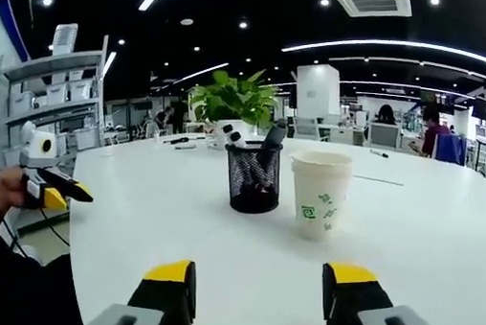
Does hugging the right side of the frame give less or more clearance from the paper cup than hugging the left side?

Less

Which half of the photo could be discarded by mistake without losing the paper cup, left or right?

Left

